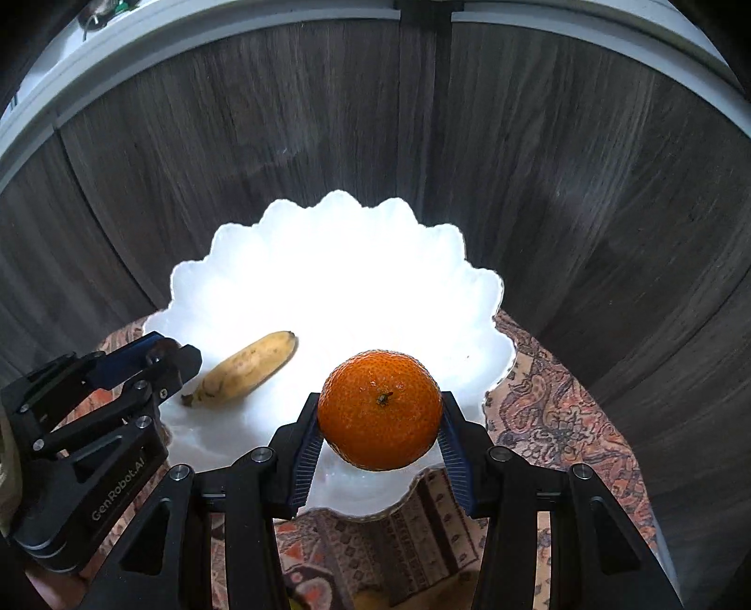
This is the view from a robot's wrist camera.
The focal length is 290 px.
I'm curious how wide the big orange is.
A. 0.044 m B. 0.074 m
A
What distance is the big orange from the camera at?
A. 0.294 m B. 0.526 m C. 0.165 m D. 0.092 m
D
